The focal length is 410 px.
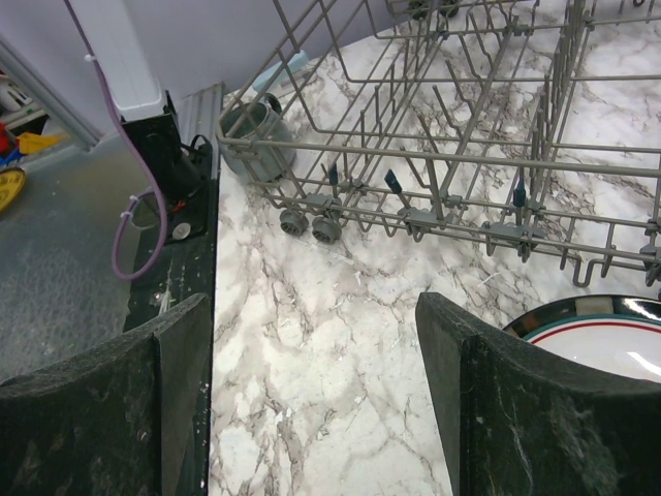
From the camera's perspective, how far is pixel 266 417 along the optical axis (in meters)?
0.383

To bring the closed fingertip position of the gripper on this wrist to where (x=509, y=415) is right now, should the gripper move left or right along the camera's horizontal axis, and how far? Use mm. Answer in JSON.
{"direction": "right", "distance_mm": 40}

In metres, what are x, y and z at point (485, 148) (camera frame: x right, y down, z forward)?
(0.180, -0.119, 0.474)

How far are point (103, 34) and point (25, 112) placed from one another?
2.144 metres

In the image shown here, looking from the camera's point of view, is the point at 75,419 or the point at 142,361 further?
the point at 142,361

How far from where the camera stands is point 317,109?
64.5 cm

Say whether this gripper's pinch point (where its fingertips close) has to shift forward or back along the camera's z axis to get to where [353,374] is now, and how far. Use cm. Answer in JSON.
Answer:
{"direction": "forward", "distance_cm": 23.1}

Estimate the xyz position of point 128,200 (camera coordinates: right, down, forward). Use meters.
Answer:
(-0.335, -0.081, 0.665)

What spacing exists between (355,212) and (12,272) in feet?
2.009

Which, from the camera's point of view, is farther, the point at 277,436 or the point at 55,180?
the point at 55,180

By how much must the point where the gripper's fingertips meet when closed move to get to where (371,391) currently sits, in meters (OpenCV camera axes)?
(0.042, 0.109, 0.217)

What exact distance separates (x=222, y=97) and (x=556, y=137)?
58.6 cm

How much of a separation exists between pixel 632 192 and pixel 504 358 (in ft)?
1.344

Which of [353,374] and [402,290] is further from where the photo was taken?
[402,290]

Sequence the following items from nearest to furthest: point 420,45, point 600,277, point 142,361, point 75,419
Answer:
point 75,419
point 142,361
point 600,277
point 420,45

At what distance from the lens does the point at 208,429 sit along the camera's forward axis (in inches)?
15.60

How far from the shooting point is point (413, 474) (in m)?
0.318

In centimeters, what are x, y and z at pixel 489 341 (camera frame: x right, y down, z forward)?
(3.7, 2.1, 9.4)

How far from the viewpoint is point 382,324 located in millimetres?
399

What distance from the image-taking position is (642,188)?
39.2cm

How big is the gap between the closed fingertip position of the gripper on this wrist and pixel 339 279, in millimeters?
298

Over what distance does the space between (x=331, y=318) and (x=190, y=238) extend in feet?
0.841

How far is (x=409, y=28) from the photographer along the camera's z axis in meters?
0.683

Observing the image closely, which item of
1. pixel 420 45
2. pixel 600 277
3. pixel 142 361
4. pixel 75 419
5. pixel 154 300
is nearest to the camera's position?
pixel 75 419

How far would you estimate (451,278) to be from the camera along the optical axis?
1.325 ft

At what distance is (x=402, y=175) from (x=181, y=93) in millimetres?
538

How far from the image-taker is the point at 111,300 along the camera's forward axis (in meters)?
0.543
